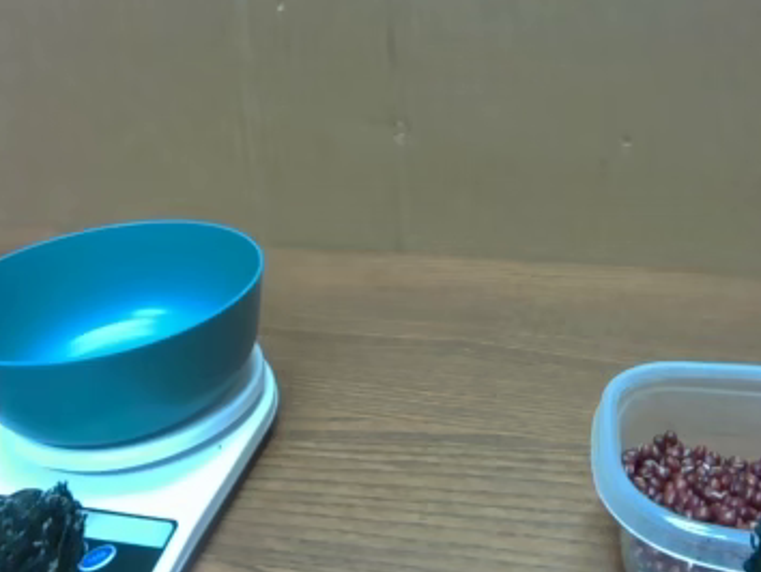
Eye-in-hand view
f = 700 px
The fingertips would come level with the blue bowl located at 91,336 after a forward move of 305 mm.
Straight-line range from the fingertips to the white scale located at 153,487: 288 mm.
Aligning the TCP with the blue bowl located at 91,336 requires a shift to the left.
